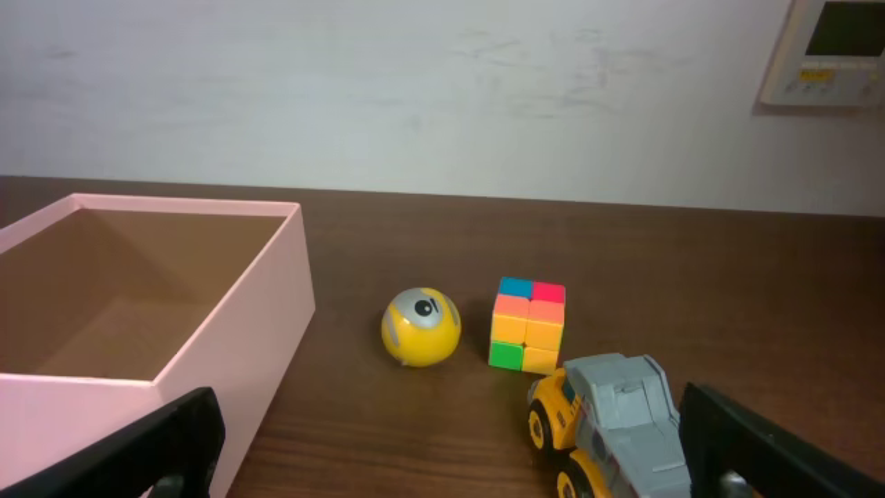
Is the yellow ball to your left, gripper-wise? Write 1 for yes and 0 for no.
1
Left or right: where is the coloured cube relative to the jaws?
Right
